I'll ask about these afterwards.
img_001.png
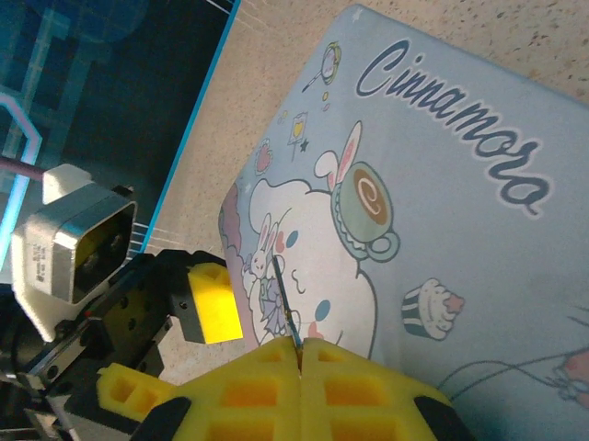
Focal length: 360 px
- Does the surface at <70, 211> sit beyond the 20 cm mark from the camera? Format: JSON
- {"answer": false}
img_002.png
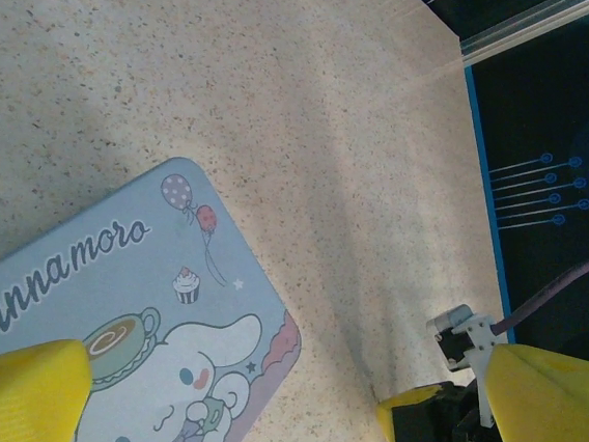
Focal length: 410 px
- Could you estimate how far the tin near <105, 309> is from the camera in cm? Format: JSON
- {"answer_cm": 16}
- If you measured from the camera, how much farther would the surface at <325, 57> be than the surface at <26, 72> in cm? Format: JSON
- {"answer_cm": 22}
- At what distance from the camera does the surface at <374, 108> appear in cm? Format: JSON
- {"answer_cm": 49}
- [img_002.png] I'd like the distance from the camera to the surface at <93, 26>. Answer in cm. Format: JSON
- {"answer_cm": 25}
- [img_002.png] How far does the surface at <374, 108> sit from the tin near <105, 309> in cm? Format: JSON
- {"answer_cm": 42}
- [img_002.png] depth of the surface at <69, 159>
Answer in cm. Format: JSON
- {"answer_cm": 23}
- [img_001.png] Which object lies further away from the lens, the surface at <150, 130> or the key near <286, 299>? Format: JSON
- {"answer": "surface at <150, 130>"}
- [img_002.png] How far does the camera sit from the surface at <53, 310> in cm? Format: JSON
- {"answer_cm": 14}
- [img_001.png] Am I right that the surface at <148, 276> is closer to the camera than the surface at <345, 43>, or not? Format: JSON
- {"answer": false}
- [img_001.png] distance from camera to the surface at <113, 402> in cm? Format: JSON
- {"answer_cm": 14}
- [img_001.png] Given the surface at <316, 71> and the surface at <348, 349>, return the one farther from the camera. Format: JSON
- {"answer": "surface at <316, 71>"}
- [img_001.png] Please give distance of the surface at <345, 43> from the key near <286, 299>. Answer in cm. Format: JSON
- {"answer_cm": 10}
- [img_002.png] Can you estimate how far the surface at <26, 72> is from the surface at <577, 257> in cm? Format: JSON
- {"answer_cm": 78}
